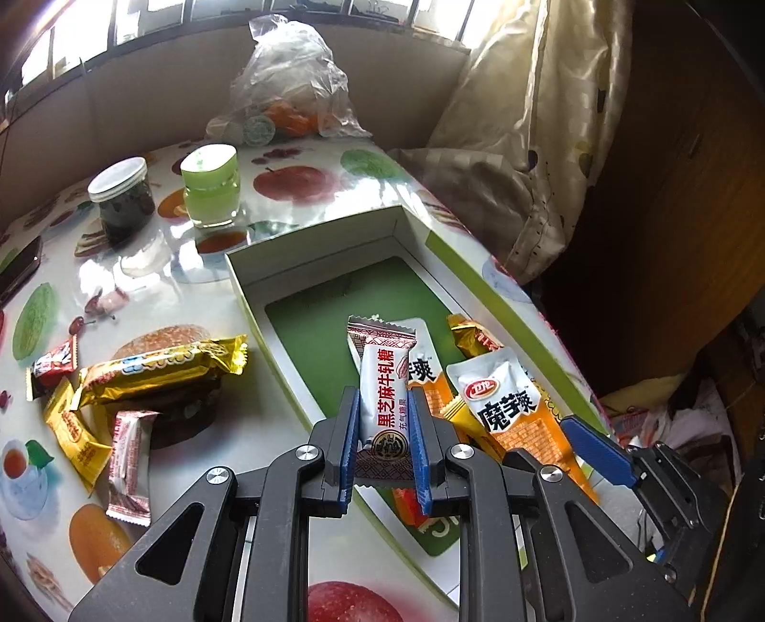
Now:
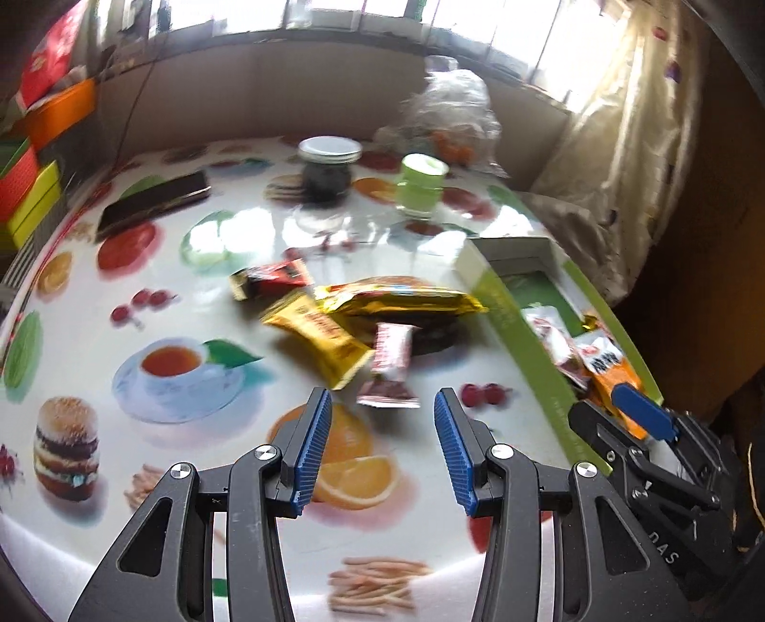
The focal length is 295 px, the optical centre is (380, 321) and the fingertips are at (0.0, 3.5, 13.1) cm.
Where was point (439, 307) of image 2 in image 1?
[182, 377]
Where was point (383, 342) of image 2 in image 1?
[115, 442]
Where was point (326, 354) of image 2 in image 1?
[72, 462]
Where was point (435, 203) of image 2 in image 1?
[241, 200]
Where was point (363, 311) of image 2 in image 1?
[108, 399]
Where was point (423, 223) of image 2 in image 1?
[221, 234]
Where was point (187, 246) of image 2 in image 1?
[17, 335]
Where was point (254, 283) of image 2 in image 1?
[37, 379]
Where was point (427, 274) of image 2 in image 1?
[204, 313]
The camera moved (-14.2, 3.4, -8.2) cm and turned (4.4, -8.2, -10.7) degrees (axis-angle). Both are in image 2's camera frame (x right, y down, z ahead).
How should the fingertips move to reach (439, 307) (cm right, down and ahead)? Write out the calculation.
Same point in image 1: (182, 377)
Lens distortion: too large to triangulate
Estimated depth ≈ 23.2 cm
Right of the camera = (x - centre x) × depth / focal length = (439 - 380) × 23.2 / 295 = 4.6 cm
Down from the camera = (y - centre y) × depth / focal length = (307 - 321) × 23.2 / 295 = -1.1 cm
From the fingertips = (right, down, depth) - fingertips = (4.6, -1.1, 23.2) - (0.0, 3.5, 13.1) = (4.6, -4.6, 10.1) cm
Would the fingertips close on that exact spot? no
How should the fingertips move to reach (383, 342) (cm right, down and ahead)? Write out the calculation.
Same point in image 1: (115, 442)
Lens distortion: too large to triangulate
Estimated depth ≈ 19.8 cm
Right of the camera = (x - centre x) × depth / focal length = (383 - 380) × 19.8 / 295 = 0.2 cm
Down from the camera = (y - centre y) × depth / focal length = (342 - 321) × 19.8 / 295 = 1.4 cm
From the fingertips = (right, down, depth) - fingertips = (0.2, 1.4, 19.8) - (0.0, 3.5, 13.1) = (0.2, -2.1, 6.7) cm
Would the fingertips close on that exact spot? no
